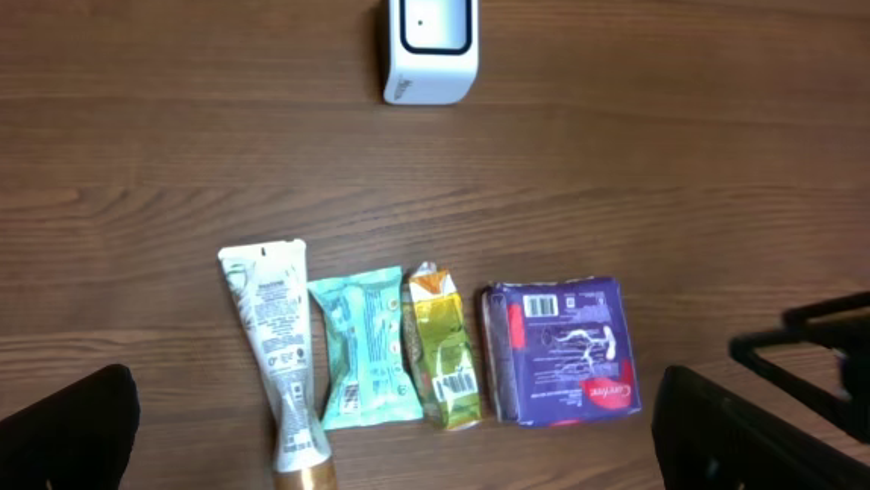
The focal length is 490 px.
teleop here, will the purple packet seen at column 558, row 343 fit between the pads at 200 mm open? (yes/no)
yes

